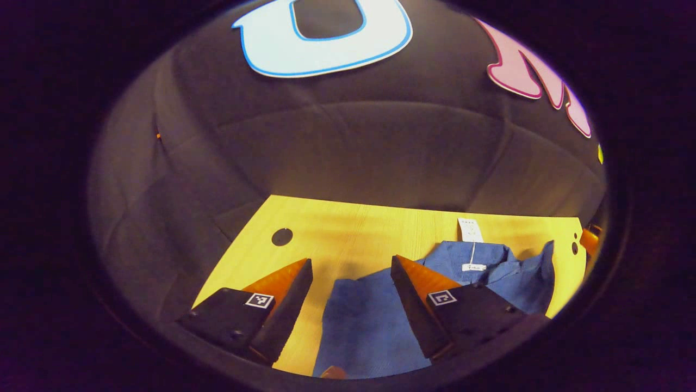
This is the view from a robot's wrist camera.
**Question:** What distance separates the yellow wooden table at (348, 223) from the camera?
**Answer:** Along the camera's viewing axis, the yellow wooden table at (348, 223) is 42.4 centimetres out.

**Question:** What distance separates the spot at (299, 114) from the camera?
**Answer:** Along the camera's viewing axis, the spot at (299, 114) is 26.7 centimetres out.

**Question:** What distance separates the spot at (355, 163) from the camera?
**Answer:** Along the camera's viewing axis, the spot at (355, 163) is 34.2 centimetres out.

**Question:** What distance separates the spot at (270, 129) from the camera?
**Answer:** Along the camera's viewing axis, the spot at (270, 129) is 31.0 centimetres out.

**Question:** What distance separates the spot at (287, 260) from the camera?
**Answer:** Along the camera's viewing axis, the spot at (287, 260) is 36.8 centimetres out.

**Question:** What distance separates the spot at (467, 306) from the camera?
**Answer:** Along the camera's viewing axis, the spot at (467, 306) is 5.5 centimetres out.

